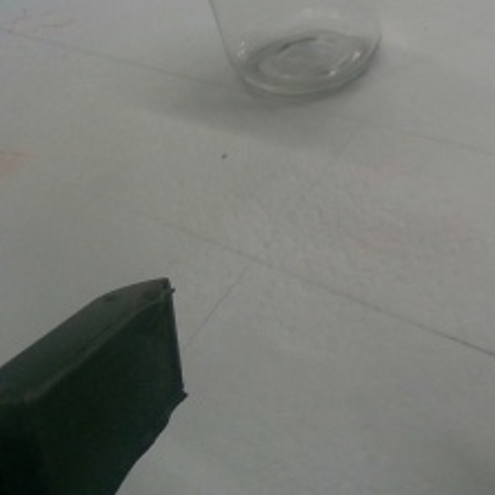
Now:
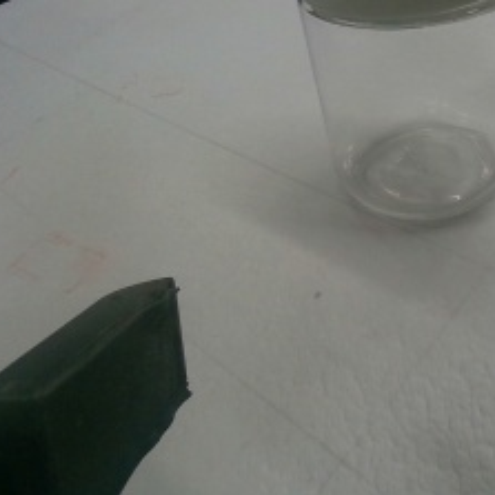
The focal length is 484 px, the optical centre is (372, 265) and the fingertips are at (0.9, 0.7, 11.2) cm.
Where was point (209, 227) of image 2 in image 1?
[120, 121]
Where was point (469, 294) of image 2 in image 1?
[349, 139]
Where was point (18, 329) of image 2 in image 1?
out of view
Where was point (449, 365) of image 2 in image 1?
[335, 186]
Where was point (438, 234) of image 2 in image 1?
[322, 103]
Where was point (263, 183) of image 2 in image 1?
[165, 84]
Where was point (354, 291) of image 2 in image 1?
[254, 150]
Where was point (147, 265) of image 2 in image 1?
[64, 156]
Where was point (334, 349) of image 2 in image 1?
[241, 190]
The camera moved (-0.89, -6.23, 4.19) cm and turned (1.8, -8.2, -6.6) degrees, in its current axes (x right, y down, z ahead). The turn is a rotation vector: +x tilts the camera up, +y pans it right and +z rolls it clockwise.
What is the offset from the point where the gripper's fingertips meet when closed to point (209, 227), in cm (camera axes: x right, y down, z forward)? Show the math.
Same point in image 1: (120, 121)
Lens distortion: small
Without the rotation = (120, 121) rotated by (-1.8, 8.2, 6.6) degrees = (220, 123)
Shift in y = 123 − 227 = -104 px
Pixels from centre = 123 − 265 = -142 px
Depth = (focal length × move down − pixels from centre × move ahead) ÷ shift = (484 × (-6.23) − (-142) × 4.19) ÷ (-104) = (-3015.32 − (-594.98)) ÷ (-104) = -2420.34 ÷ (-104) = 23.3 cm
Right of the camera = (x − centre x) × depth ÷ focal length = (209 − 372) × 23.3 ÷ 484 = -7.8 cm
Down from the camera = (y − centre y) × depth ÷ focal length = (227 − 265) × 23.3 ÷ 484 = -1.8 cm
Offset = (right, down, depth) − fingertips = (-7.8, -1.8, 23.3) − (0.9, 0.7, 11.2) = (-8.7, -2.5, 12.1) cm
If I closed now, would that point be between the fingertips? no
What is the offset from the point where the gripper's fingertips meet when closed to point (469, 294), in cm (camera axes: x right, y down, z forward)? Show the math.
Same point in image 1: (349, 139)
Lens distortion: small
Without the rotation = (349, 139) rotated by (-1.8, 8.2, 6.6) degrees = (432, 157)
Shift in y = 157 − 294 = -137 px
Pixels from centre = 157 − 265 = -108 px
Depth = (focal length × move down − pixels from centre × move ahead) ÷ shift = (484 × (-6.23) − (-108) × 4.19) ÷ (-137) = (-3015.32 − (-452.52)) ÷ (-137) = -2562.8 ÷ (-137) = 18.7 cm
Right of the camera = (x − centre x) × depth ÷ focal length = (469 − 372) × 18.7 ÷ 484 = 3.7 cm
Down from the camera = (y − centre y) × depth ÷ focal length = (294 − 265) × 18.7 ÷ 484 = 1.1 cm
Offset = (right, down, depth) − fingertips = (3.7, 1.1, 18.7) − (0.9, 0.7, 11.2) = (2.8, 0.4, 7.5) cm
If I closed now, would that point be between the fingertips? no
